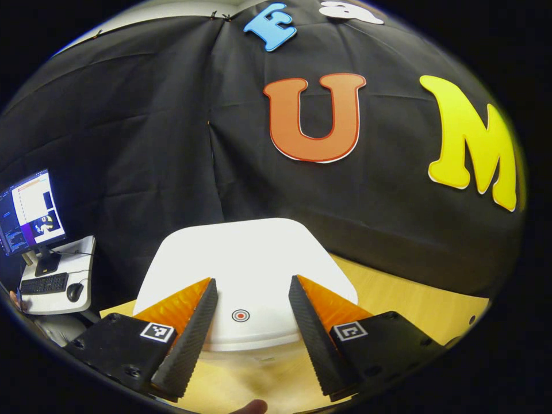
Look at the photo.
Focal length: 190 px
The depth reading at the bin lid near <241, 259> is 18.5 cm.
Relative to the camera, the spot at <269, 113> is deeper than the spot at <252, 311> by 36.8 cm.
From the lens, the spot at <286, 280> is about 15.8 cm away.
